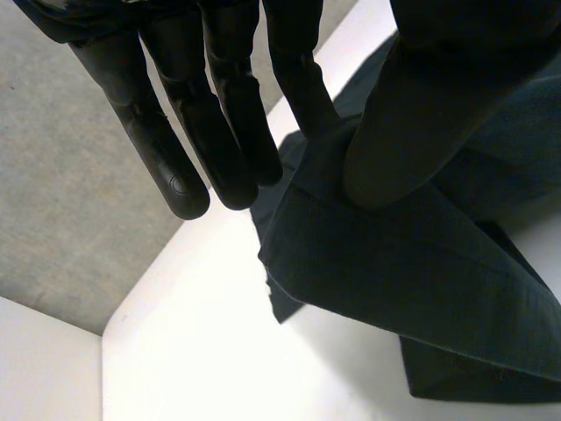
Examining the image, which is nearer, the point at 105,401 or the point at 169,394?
the point at 169,394

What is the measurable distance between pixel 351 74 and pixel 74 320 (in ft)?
2.383

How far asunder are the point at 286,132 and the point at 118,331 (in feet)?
1.649

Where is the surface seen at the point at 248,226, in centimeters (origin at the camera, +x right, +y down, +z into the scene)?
(-5.4, 2.2, 57.1)

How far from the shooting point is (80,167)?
0.637 meters

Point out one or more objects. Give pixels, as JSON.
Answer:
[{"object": "cloth", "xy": [421, 264]}]

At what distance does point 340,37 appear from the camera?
0.754m

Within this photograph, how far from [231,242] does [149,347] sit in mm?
216

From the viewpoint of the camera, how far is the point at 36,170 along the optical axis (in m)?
0.607

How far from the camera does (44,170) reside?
61.2cm

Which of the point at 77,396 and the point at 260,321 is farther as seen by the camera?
the point at 77,396

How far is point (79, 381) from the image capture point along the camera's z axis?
56.0 cm

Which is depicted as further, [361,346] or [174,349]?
[174,349]

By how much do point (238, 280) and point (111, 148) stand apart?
374 mm

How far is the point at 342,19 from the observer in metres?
0.799

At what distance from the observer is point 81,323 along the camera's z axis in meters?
0.705

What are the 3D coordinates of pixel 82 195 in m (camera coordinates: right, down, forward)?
(-0.377, -0.035, 0.650)

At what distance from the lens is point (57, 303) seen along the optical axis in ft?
2.217
